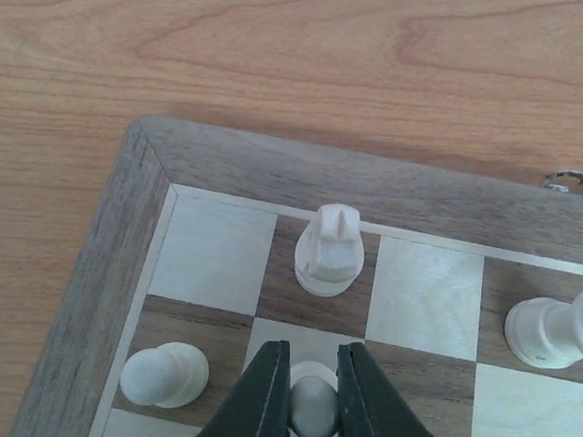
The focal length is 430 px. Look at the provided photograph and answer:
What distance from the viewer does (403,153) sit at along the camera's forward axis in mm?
160

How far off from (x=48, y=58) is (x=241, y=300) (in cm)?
13.4

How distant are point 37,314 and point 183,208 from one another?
0.065 metres

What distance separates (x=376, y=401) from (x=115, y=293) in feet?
0.276

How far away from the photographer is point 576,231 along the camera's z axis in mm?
124

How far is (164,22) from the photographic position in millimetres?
181

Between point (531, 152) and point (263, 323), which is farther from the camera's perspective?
point (531, 152)

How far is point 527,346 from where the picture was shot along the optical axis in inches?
4.24

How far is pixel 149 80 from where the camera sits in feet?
0.564

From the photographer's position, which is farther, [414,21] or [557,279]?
[414,21]

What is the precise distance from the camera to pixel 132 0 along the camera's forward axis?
0.605ft

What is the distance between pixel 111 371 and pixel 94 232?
0.039 m

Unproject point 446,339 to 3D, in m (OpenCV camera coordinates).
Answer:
(0.042, 0.033, 0.116)

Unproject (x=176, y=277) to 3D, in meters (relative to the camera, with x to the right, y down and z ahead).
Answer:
(-0.032, 0.016, 0.123)

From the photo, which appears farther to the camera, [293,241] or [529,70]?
[529,70]

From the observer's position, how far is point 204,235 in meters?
0.126

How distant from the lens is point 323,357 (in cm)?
11.5

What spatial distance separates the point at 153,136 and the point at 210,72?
0.164 feet

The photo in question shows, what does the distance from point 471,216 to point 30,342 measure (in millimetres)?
145

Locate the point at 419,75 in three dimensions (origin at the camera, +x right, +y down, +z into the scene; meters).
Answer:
(0.052, -0.057, 0.170)

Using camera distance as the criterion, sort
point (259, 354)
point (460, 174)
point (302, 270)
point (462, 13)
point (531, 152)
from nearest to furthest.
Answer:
1. point (259, 354)
2. point (302, 270)
3. point (460, 174)
4. point (531, 152)
5. point (462, 13)

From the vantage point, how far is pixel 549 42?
0.174 metres

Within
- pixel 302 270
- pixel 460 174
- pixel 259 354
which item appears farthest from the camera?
pixel 460 174
